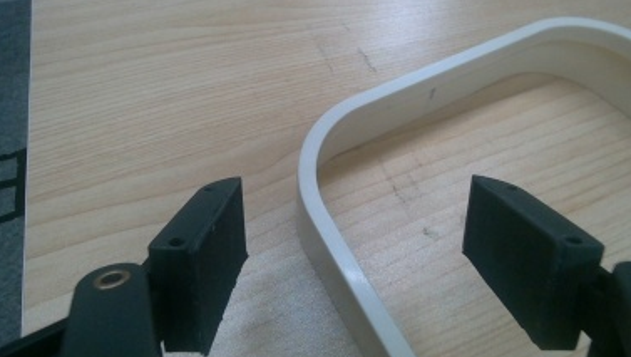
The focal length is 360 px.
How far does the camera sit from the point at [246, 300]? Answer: 13.2 cm
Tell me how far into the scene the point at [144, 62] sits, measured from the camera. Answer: 19.3 cm
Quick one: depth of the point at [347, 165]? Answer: 16.2 cm
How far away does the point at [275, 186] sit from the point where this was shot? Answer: 15.6 cm
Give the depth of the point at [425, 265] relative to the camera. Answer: 13.9 cm
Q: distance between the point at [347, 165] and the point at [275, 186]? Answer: 3.3 cm
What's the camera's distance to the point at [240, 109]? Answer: 17.8 cm
